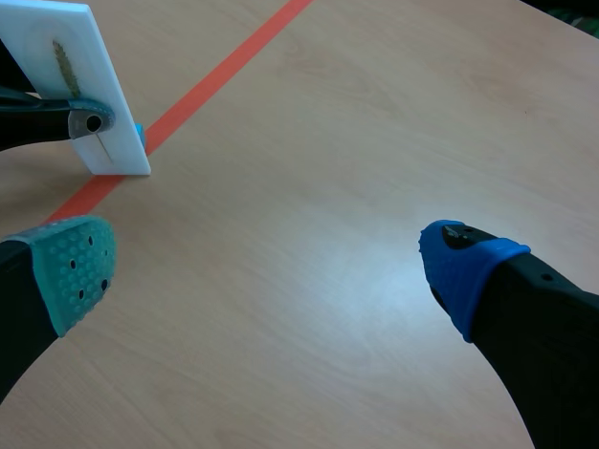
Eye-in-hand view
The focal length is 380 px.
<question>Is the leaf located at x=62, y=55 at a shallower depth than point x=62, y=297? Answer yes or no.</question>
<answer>No.</answer>
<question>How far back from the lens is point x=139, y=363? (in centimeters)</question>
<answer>About 25.8 cm.</answer>
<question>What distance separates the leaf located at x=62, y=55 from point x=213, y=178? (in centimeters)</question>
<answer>About 14.3 cm.</answer>
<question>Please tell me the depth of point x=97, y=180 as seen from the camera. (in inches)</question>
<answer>About 12.1 in.</answer>
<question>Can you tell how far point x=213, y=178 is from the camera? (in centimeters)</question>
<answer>About 32.4 cm.</answer>
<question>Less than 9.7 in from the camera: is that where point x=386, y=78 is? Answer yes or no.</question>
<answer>No.</answer>
